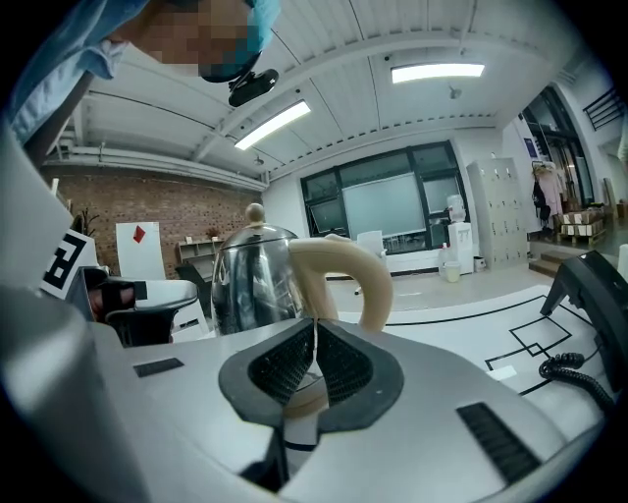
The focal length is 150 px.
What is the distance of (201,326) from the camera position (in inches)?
18.00

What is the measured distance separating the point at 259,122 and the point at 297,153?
1.269 meters

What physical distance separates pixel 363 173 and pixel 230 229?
10.307 ft

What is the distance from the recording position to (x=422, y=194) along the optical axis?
2565 mm

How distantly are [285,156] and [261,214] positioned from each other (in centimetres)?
350.5

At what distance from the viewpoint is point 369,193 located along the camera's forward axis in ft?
9.982

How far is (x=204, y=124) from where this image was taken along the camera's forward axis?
4.922 feet

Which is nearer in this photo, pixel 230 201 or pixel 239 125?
pixel 239 125

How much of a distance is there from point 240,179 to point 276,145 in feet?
3.378

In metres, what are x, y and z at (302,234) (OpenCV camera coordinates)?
(-0.308, -0.272, 3.516)

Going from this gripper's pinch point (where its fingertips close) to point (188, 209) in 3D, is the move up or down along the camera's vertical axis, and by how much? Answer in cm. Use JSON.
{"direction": "up", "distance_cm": 68.3}

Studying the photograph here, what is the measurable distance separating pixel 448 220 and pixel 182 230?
16.292 feet

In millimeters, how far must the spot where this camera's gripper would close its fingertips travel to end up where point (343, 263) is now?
55

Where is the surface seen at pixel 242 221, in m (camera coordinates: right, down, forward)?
(-1.671, -0.555, 3.195)

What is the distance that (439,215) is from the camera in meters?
2.488

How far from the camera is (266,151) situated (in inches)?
105.22

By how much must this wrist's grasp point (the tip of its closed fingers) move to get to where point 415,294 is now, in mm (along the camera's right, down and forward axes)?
(1390, 620, 1678)

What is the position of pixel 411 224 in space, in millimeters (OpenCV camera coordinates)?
(1975, -437, 2743)

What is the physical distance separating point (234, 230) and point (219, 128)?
196.2 cm

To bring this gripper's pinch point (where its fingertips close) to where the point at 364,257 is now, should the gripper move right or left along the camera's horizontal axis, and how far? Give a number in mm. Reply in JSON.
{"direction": "right", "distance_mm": 51}

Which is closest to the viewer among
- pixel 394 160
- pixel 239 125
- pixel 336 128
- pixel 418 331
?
pixel 418 331

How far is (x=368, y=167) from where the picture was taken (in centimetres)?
300.1

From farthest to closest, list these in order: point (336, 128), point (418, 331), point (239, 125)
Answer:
point (336, 128)
point (239, 125)
point (418, 331)

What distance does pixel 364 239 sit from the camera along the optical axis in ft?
7.886

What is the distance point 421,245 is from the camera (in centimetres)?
270.4
